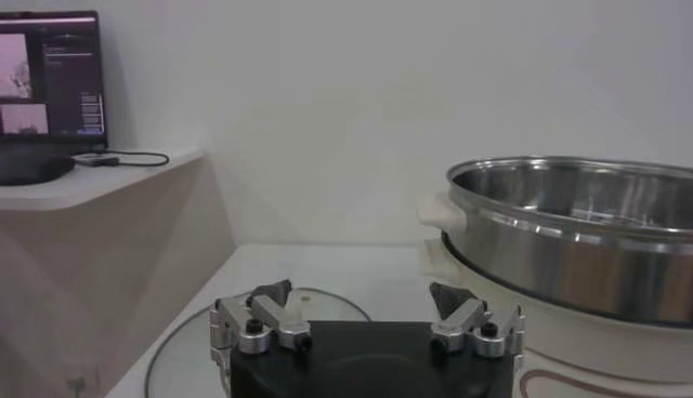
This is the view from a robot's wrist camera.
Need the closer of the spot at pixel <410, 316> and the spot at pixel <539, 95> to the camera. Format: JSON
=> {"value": "spot at pixel <410, 316>"}
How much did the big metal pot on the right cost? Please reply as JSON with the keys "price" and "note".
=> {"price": null, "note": "The photo can't show what the pot cost."}
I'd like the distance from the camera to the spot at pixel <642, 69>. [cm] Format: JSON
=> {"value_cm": 62.0}
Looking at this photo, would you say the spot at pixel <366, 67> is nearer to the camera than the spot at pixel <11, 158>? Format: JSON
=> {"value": false}
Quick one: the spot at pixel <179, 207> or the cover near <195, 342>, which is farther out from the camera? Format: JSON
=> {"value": "spot at pixel <179, 207>"}
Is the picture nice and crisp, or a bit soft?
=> It looks a bit soft and grainy, with dull, muted lighting.
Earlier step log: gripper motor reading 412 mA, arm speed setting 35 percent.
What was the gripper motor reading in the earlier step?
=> 412 mA
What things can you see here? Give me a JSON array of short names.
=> ["screen", "dark object on the shelf", "black cable", "white wall shelf", "clear lid", "metal pot with a pale base", "white tabletop", "gripper", "wall"]
